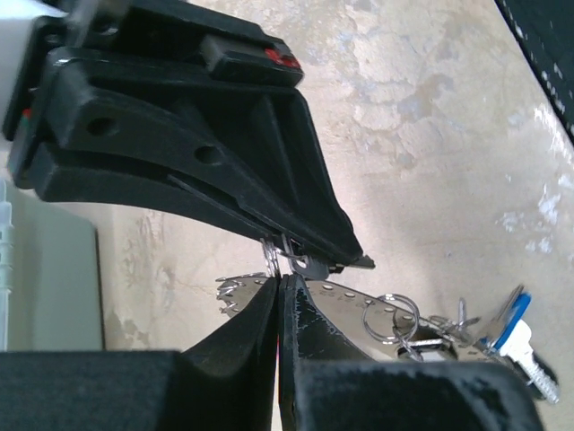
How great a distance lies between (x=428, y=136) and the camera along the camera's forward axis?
294 millimetres

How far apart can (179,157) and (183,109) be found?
15 millimetres

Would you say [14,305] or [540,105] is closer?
[540,105]

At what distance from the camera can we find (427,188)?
0.284m

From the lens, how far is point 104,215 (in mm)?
460

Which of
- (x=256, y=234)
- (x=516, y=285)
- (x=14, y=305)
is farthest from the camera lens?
(x=14, y=305)

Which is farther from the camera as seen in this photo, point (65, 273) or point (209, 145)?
point (65, 273)

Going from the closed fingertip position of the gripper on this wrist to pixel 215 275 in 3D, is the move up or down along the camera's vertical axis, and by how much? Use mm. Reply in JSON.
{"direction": "down", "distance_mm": 29}

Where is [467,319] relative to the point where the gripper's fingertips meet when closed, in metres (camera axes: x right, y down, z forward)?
(0.120, 0.043, 0.099)

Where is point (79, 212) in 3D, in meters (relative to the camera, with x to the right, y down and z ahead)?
(-0.255, -0.004, 0.484)

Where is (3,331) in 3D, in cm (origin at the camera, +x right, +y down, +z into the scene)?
(-21.7, 8.9, 30.2)

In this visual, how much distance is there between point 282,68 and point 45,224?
1.111 ft

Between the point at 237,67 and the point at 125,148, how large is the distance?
5.0 cm

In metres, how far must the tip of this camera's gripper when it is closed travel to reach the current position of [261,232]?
0.022

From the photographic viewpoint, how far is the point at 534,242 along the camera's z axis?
0.786 feet

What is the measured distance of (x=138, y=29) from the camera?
0.393 ft

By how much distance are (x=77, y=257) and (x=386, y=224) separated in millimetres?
322

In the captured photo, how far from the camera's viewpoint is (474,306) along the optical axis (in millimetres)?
247

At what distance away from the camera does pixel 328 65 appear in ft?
1.179

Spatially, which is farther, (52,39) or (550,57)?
(550,57)

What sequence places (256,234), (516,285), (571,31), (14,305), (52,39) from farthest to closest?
(14,305)
(571,31)
(516,285)
(256,234)
(52,39)

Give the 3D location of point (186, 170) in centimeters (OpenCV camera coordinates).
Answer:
(-3.4, -1.5, 13.2)

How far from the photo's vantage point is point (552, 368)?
218mm

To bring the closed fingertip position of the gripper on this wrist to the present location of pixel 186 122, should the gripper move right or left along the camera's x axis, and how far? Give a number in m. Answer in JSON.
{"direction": "left", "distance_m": 0.030}

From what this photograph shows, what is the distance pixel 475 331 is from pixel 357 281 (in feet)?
0.288

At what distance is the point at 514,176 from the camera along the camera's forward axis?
256 millimetres

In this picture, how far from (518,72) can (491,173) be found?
8.1cm
